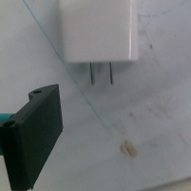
### I'd like the distance from the camera to the white plug adapter seen at <97, 20>. I need it in centimetres. Return JSON.
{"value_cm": 11.2}

### what is distance of the spot at <113, 30> to the camera
I need it in centimetres. Return JSON.
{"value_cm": 11.2}

### Estimate the real-world distance between the spot at <13, 86> and the white plug adapter seen at <97, 20>. I need it in centimetres. Return JSON.
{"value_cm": 9.2}

### Depth check: which is nearer the camera, the spot at <27, 182> or the spot at <69, 137>? Return JSON.
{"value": "spot at <27, 182>"}

